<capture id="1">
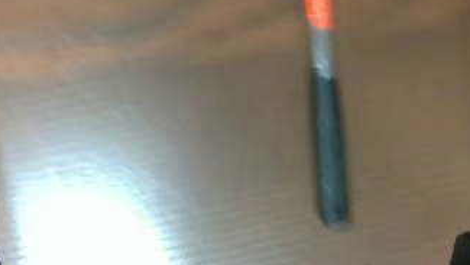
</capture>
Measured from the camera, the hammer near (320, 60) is 8.9 inches away.
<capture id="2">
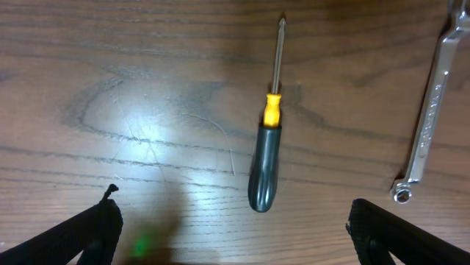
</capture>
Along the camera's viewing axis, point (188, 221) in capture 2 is 8.8 inches out.
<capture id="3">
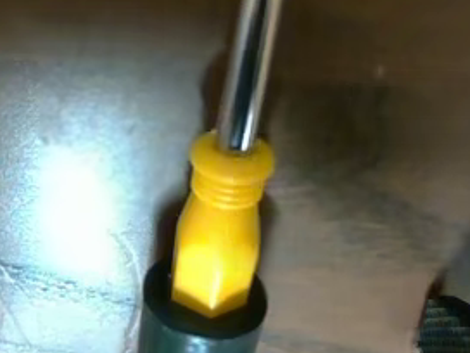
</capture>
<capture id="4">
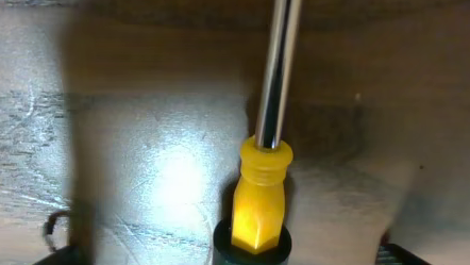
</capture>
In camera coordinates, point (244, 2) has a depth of 2.5 inches.
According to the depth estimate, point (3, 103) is 2.8 inches from the camera.
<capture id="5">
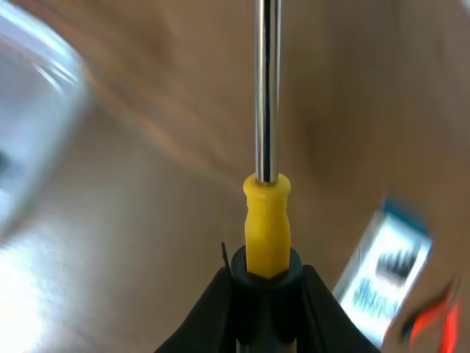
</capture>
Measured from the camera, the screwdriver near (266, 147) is 2.9 inches away.
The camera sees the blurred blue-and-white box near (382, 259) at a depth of 13.1 inches.
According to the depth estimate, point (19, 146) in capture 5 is 10.4 inches from the camera.
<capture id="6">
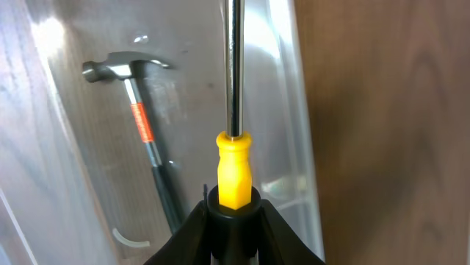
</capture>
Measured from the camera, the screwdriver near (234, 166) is 3.0 inches away.
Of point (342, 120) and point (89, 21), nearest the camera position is point (89, 21).
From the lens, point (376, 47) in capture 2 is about 6.7 inches away.
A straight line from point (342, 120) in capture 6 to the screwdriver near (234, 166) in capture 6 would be 9.2 inches long.
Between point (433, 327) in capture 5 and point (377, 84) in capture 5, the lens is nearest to point (377, 84) in capture 5.
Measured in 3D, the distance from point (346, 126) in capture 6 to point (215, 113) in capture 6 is 6.1 inches.
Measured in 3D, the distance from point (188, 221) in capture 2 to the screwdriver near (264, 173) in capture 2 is 3.6 inches.
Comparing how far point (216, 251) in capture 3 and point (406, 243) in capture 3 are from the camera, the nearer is point (216, 251) in capture 3.
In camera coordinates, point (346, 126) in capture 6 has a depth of 10.9 inches.
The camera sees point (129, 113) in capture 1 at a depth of 9.2 inches.
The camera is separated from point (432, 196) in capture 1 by 10.4 inches.
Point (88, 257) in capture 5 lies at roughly 11.2 inches from the camera.
